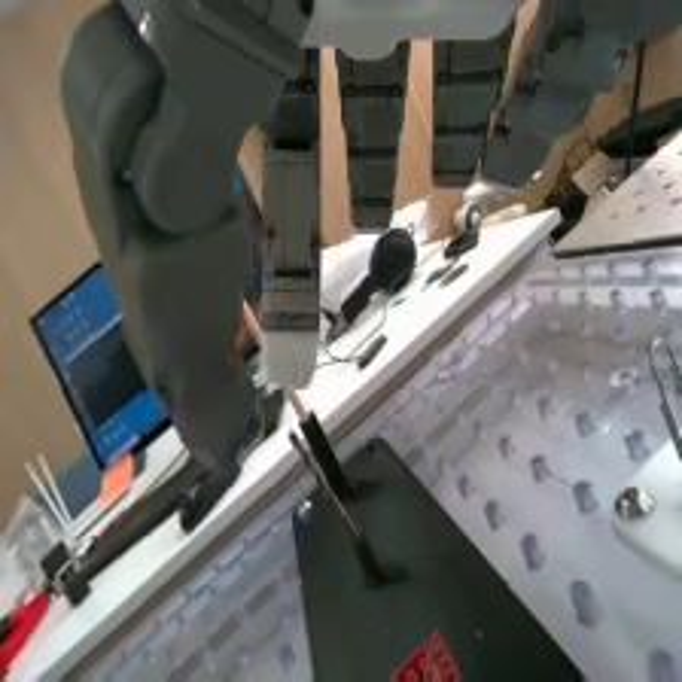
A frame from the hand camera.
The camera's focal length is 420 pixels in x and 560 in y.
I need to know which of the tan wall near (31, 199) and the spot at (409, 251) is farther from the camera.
The tan wall near (31, 199) is further away.
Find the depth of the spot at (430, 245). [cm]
Approximately 108.6 cm.
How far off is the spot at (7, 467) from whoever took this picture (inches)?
It's 95.9 in away.
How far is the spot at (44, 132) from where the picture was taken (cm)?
236.7 cm from the camera.
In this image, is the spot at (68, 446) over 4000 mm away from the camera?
nope
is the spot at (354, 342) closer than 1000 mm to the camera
yep
